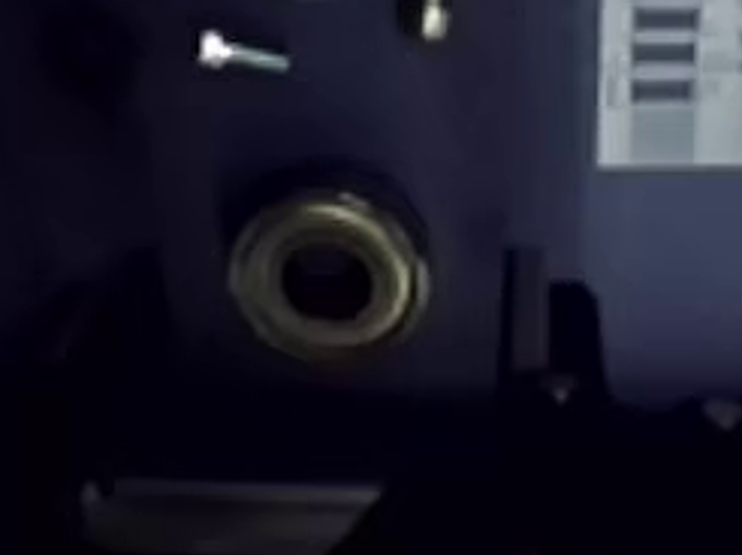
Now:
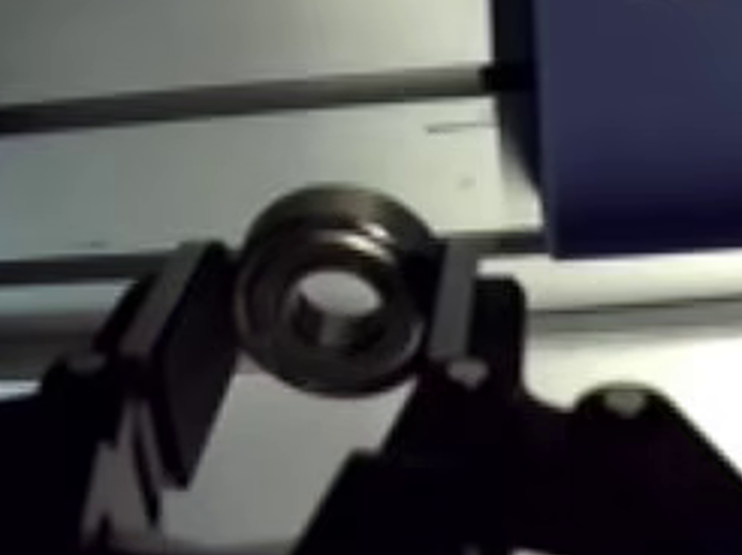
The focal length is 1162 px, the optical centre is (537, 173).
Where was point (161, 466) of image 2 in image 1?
moved
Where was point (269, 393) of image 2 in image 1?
out of view
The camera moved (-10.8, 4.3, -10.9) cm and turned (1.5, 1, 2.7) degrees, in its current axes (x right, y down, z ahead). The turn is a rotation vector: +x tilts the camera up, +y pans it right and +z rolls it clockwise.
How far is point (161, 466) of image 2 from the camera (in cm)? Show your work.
Match in image 1: it moved, so can't triangulate
Depth ≈ 14.1 cm
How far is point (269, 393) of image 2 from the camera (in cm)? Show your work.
Match in image 1: out of view, so can't triangulate
Depth ≈ 33.8 cm
